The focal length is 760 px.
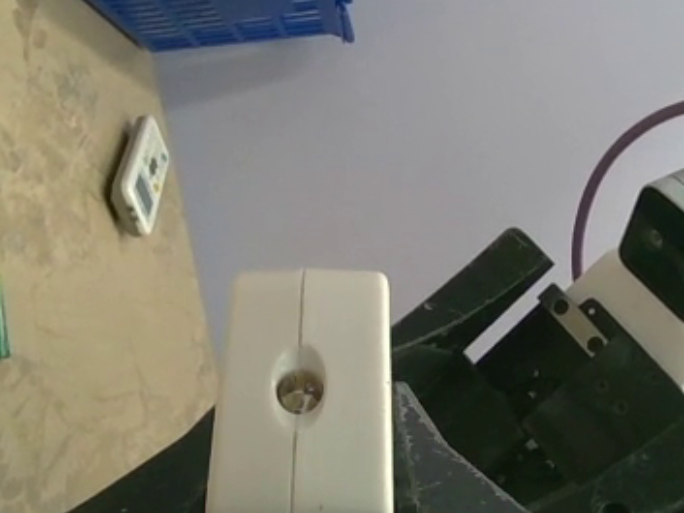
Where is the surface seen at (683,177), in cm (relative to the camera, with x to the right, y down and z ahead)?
(11.9, -2.8, 26.0)

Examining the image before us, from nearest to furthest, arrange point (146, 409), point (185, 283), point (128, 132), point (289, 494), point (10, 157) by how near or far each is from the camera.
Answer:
point (289, 494) < point (10, 157) < point (146, 409) < point (128, 132) < point (185, 283)

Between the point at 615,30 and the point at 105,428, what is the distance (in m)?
0.635

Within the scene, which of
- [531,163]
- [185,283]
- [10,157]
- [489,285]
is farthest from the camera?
[531,163]

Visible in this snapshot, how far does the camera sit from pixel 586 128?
0.785 metres

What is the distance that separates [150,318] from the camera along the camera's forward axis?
0.617 meters

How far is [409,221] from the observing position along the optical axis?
80.2 cm

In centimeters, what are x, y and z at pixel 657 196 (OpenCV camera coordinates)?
(10.8, -2.1, 25.5)

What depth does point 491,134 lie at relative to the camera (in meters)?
0.796

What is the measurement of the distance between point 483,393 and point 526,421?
2.0 cm

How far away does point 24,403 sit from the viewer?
394mm

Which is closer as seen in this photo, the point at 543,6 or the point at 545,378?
the point at 545,378

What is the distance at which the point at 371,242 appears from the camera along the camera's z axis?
2.645 ft

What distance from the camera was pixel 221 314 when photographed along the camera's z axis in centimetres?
81.7

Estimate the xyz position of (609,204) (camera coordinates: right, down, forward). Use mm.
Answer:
(279, -54, 779)

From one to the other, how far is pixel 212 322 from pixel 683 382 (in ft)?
1.994

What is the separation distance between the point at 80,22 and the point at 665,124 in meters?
0.571

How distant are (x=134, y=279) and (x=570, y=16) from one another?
523 millimetres

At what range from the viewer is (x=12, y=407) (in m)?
0.381

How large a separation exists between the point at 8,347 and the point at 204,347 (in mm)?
377

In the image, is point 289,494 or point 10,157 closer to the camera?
point 289,494

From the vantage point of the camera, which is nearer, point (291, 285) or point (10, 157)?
point (291, 285)

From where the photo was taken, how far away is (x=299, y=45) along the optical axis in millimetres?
821
